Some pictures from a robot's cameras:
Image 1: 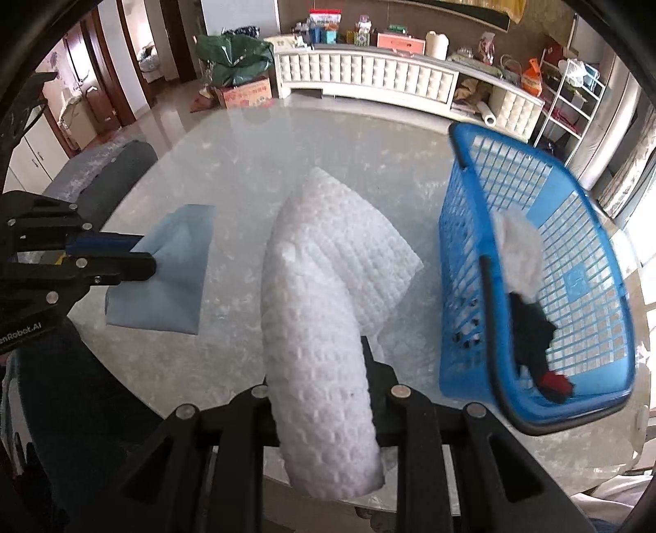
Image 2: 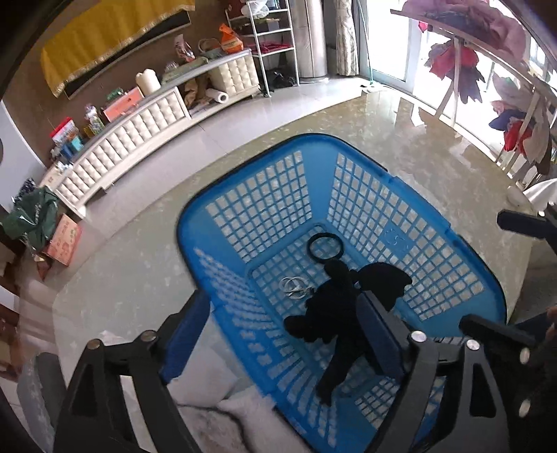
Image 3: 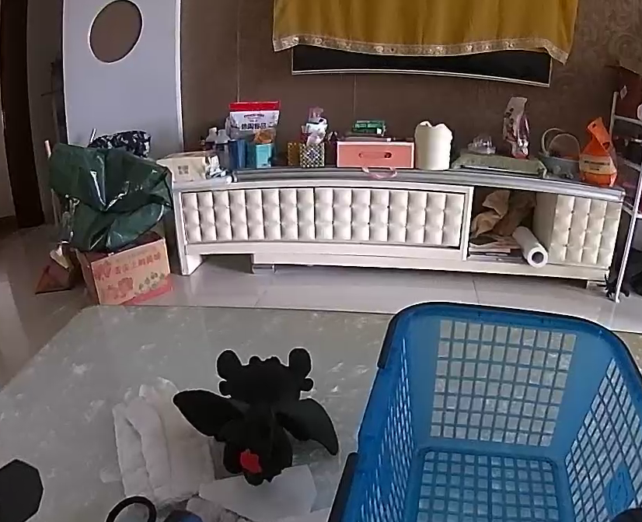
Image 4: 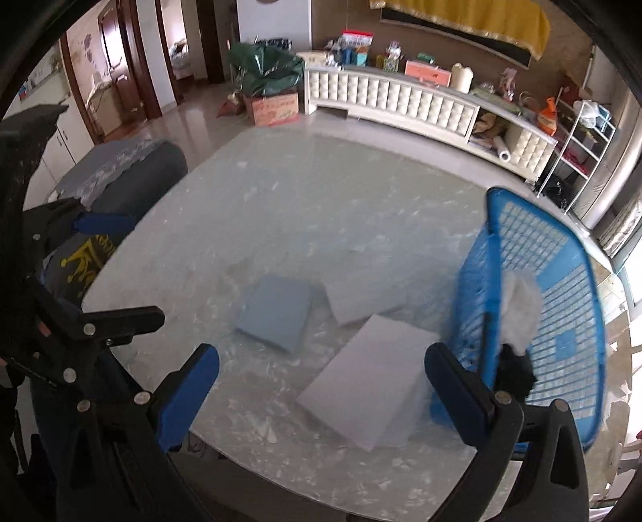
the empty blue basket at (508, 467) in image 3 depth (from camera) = 13.8 inches
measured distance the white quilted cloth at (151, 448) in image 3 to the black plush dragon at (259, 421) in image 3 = 4.9 inches
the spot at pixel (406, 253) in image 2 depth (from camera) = 7.6 inches
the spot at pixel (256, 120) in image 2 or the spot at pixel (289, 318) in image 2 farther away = the spot at pixel (256, 120) in image 2
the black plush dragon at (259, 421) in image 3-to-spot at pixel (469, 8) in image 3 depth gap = 48.2 inches
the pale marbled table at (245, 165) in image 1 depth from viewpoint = 11.9 inches
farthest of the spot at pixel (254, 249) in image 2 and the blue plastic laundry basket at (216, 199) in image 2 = the spot at pixel (254, 249) in image 2
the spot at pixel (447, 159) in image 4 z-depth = 46.2 inches
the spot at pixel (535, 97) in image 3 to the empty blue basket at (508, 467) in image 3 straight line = 67.0 inches
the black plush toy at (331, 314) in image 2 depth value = 7.4 inches
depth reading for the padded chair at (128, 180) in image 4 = 18.9 inches
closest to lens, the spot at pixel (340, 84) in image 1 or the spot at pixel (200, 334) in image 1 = the spot at pixel (200, 334) in image 1
